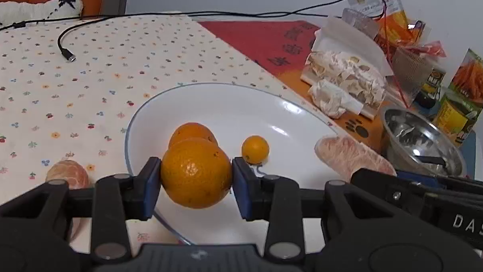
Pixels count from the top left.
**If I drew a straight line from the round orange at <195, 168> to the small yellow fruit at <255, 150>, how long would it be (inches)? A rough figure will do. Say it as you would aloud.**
Five inches.

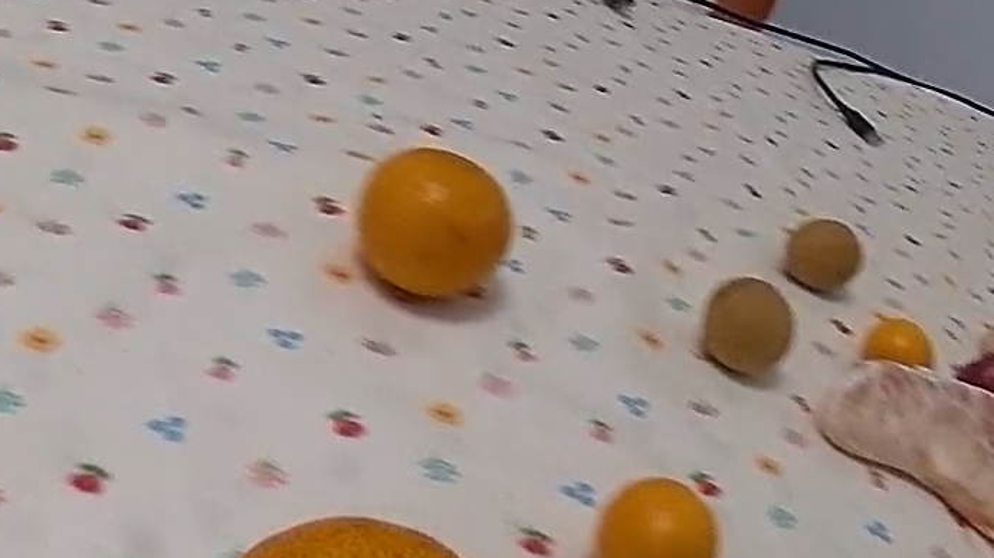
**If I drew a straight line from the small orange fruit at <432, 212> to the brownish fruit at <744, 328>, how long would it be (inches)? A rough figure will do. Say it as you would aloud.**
Four inches.

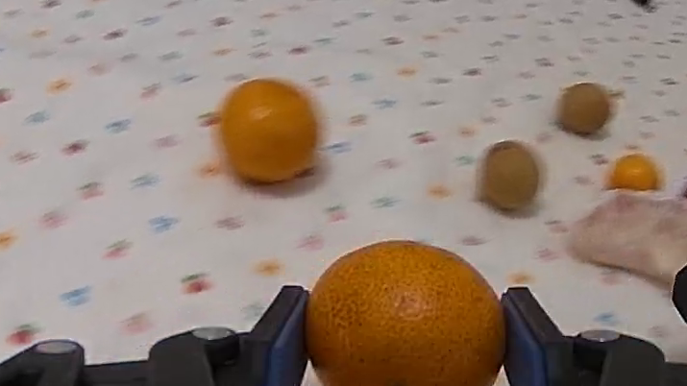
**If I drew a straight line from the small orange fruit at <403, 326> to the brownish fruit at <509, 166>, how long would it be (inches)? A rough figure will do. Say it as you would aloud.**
Six inches.

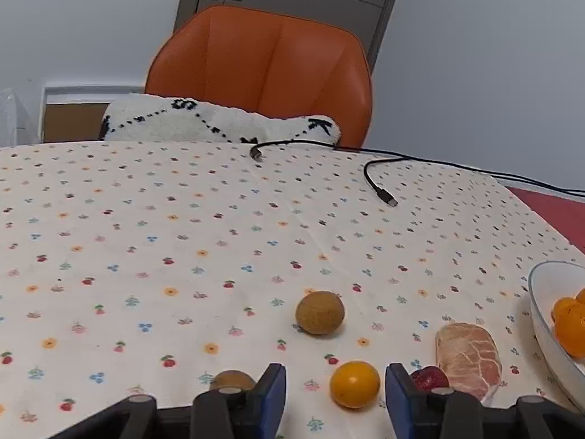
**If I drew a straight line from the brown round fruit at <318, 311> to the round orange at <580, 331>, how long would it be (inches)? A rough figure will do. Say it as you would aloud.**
Eight inches.

